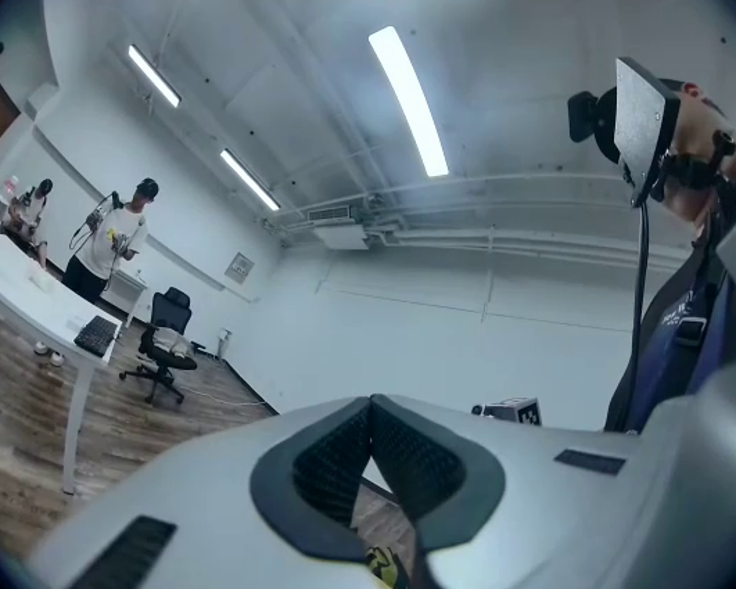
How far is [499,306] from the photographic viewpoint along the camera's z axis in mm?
2358

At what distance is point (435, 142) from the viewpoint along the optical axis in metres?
1.514

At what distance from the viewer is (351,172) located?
2.862 m

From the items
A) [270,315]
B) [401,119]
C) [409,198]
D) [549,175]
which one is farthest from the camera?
[270,315]

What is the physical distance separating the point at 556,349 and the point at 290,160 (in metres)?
4.852

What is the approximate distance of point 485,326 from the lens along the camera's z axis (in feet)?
7.668

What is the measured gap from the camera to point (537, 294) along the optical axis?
2.176m

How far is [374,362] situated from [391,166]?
2.861 metres

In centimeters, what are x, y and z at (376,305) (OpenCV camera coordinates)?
(12.9, 17.3, 323.1)

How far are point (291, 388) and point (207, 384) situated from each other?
4.629ft

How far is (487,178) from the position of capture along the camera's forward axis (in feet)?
5.838

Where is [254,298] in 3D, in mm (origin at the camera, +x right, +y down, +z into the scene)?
(-2877, 120, 4943)

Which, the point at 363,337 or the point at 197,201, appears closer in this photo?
the point at 363,337

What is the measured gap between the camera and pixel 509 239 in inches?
83.21

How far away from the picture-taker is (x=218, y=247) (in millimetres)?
4130

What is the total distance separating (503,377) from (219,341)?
18.343ft

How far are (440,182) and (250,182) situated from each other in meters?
2.997

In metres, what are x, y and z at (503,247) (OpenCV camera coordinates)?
(1.613, -0.554, 2.160)

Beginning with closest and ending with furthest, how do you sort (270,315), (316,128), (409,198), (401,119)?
(401,119) < (316,128) < (409,198) < (270,315)

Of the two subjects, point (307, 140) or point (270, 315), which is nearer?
point (307, 140)

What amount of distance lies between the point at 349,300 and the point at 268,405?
234.8 centimetres

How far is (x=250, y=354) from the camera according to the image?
410.1 centimetres

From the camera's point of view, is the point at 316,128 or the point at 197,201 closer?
the point at 316,128
